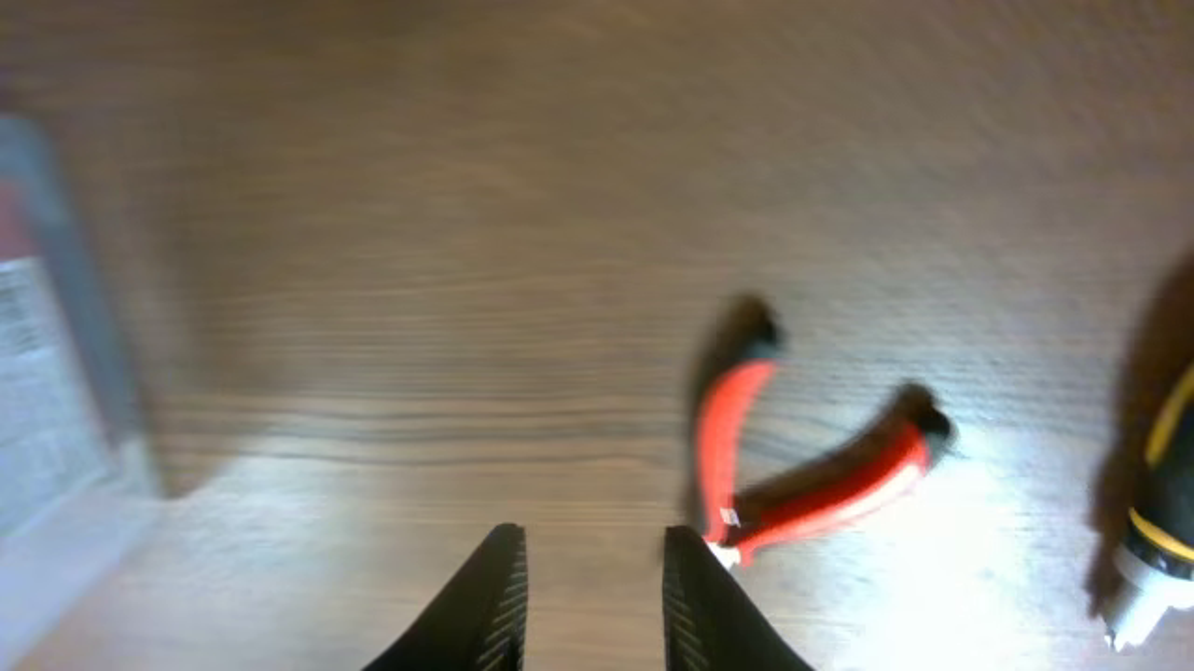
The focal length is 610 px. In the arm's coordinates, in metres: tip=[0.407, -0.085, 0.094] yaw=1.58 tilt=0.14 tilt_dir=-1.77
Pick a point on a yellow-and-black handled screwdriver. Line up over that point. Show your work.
Yellow-and-black handled screwdriver: pixel (1153, 556)
Spot straight below the gripper: (640, 317)
Offset right in the picture ≈ 0.154 m
Offset up in the picture ≈ -0.058 m
Picture right, in the arm's axes = (cos(yaw), sin(yaw)) = (cos(1.58), sin(1.58)) = (-0.009, 1.000)
Picture up, in the arm's axes = (-sin(yaw), cos(yaw)) = (-1.000, -0.009)
Move = offset right × picture right + offset up × picture up = 0.154 × (-0.009, 1.000) + (-0.058) × (-1.000, -0.009) = (0.057, 0.155) m
Goal = tip + move = (0.407, -0.085) + (0.057, 0.155) = (0.464, 0.070) m
Length of the move = √(0.057² + 0.155²) = 0.165 m
Lined up already (within 0.02 m)? 0.165 ≥ 0.02, so no
